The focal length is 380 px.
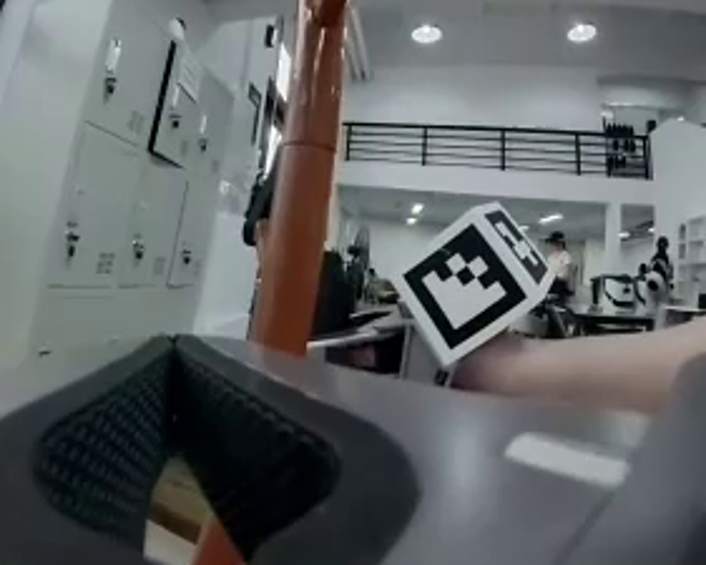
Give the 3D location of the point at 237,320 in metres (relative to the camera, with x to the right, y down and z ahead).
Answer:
(-0.590, 0.218, 2.025)

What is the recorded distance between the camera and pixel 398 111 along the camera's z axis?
24.490 ft

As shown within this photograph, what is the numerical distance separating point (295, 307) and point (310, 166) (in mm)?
75

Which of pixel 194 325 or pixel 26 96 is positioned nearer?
pixel 26 96

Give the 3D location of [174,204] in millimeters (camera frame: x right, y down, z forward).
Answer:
(-619, -258, 1237)

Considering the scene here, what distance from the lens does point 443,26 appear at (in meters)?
6.02

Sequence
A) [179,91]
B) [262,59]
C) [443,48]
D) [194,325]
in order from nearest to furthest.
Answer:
[179,91]
[194,325]
[262,59]
[443,48]

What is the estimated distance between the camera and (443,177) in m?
7.56

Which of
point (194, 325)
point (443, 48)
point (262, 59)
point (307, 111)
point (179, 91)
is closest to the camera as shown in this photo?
point (307, 111)

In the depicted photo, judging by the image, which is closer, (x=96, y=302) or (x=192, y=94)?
(x=96, y=302)

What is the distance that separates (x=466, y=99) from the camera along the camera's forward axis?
7.35 meters

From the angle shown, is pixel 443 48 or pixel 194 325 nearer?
pixel 194 325

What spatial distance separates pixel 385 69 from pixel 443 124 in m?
1.65

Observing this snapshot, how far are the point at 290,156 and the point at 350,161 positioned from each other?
7.77m

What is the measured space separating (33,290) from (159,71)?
0.79m

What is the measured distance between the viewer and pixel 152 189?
3.536 ft

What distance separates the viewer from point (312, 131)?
0.645 feet

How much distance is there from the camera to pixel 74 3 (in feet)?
2.24

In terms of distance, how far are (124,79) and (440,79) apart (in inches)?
307.24

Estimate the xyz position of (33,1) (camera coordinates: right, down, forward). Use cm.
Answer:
(-99.5, -90.9, 70.0)

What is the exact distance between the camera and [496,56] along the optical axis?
6785mm

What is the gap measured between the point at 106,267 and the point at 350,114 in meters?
7.35

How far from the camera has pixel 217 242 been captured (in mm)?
1658
